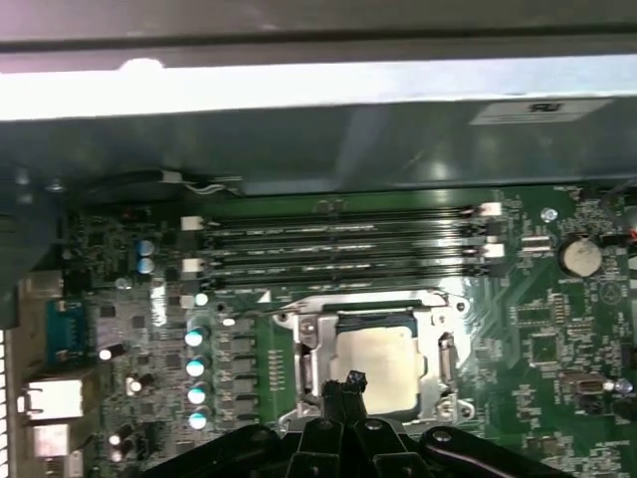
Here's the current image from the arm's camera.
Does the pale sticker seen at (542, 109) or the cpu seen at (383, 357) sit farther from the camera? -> the cpu
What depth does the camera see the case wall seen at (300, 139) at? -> 12.6 cm
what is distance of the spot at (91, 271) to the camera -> 20.6 cm
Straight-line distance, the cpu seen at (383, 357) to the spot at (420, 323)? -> 2.6 cm
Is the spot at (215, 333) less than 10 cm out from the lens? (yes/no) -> no
